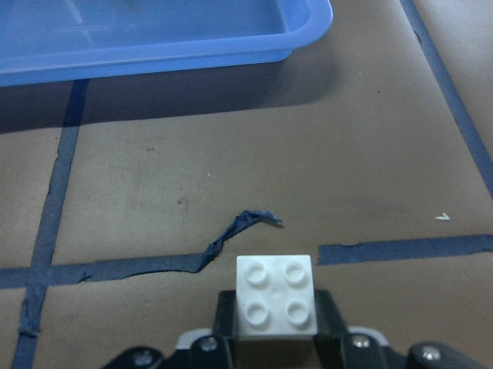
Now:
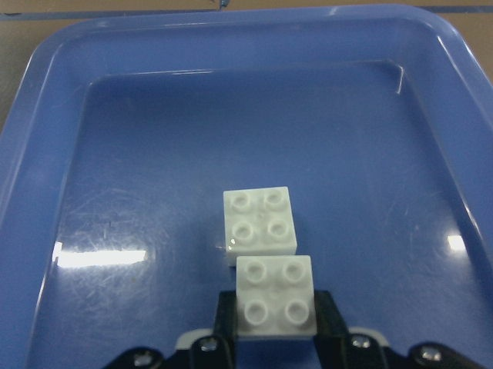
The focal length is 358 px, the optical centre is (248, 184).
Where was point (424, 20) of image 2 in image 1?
out of view
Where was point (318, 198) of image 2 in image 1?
out of view
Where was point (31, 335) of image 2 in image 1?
out of view
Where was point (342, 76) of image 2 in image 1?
out of view
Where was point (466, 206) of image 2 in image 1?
out of view
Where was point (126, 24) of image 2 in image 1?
out of view
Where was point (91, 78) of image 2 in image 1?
out of view
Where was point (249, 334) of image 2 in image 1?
moved
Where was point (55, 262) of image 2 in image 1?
out of view
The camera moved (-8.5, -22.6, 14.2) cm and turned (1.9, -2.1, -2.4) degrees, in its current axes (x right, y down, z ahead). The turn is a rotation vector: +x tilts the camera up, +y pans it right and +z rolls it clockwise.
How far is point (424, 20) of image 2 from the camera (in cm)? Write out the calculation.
Same point in image 1: out of view, so can't triangulate
Depth ≈ 23.1 cm
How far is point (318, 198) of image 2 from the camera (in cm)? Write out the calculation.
Same point in image 1: out of view, so can't triangulate
Depth ≈ 19.6 cm
